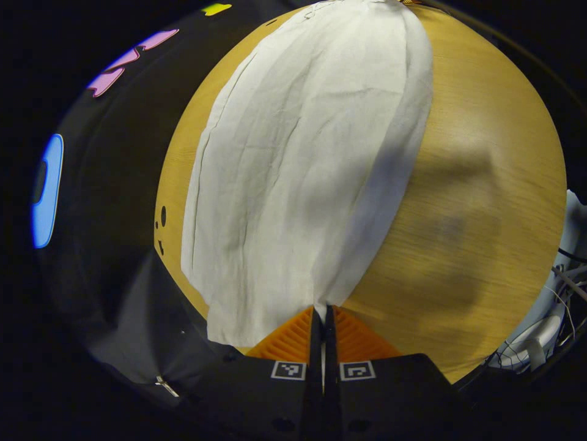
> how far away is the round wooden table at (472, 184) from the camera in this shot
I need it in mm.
79 mm or so.
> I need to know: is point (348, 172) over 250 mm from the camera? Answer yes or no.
No.
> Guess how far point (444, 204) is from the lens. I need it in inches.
About 3.6 in.
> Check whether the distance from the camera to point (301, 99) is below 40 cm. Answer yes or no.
Yes.
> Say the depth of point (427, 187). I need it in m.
I'd estimate 0.098 m.
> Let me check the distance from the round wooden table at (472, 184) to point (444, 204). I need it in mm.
Around 25 mm.
